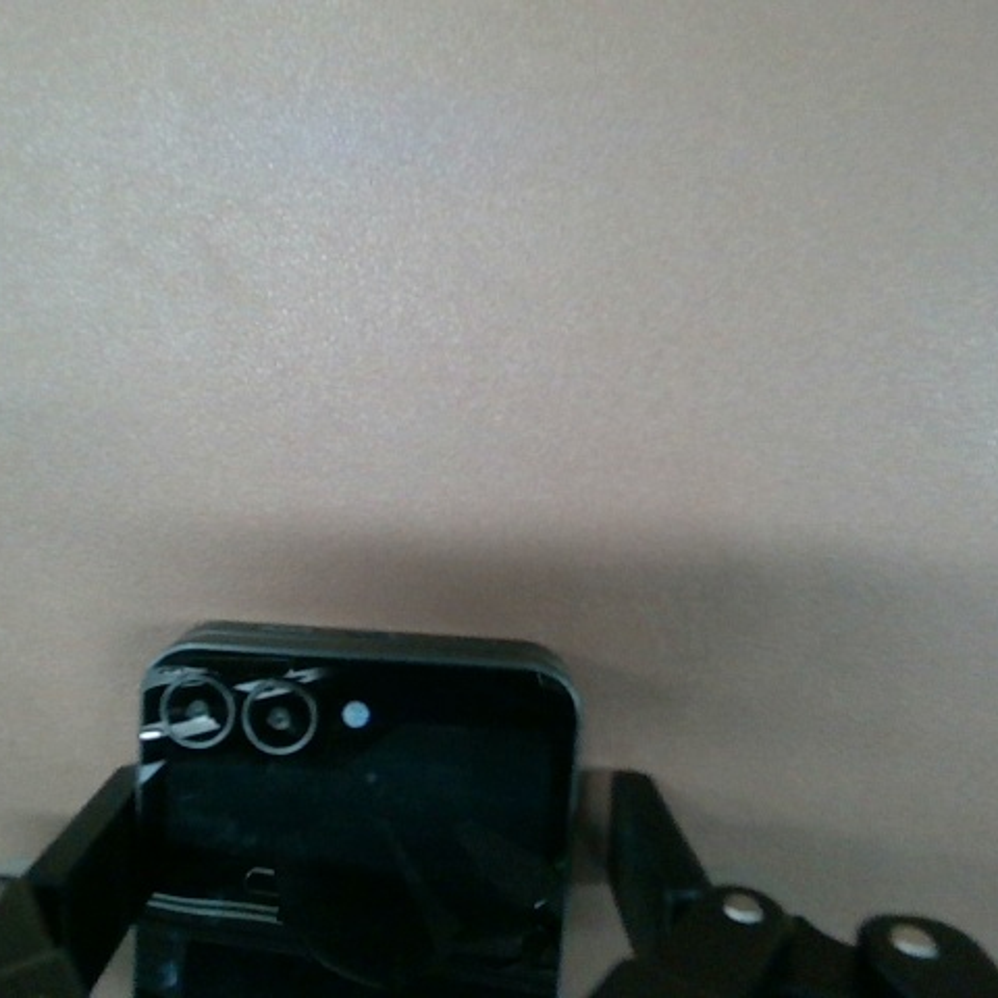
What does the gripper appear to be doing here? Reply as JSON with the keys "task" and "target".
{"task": "positioning its jaws around an object, seemingly to grasp it", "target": "phone"}
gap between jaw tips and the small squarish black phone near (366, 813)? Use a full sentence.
The small squarish black phone near (366, 813) sits 3.9 cm from the gripper's fingertips.
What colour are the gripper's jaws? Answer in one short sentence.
The gripper's jaws are black.
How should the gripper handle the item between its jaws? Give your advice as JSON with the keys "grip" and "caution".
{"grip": "hold it by its two side edges with gentle, even pressure", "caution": "avoid scratching the glossy surface or the camera lenses, and do not drop it"}
